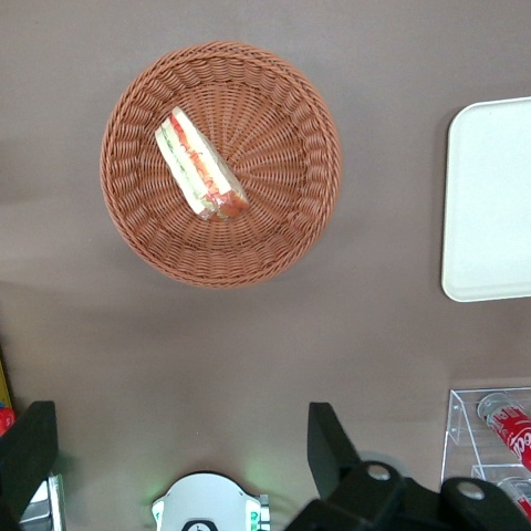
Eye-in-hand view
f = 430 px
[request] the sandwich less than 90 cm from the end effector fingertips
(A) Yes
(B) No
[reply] (A)
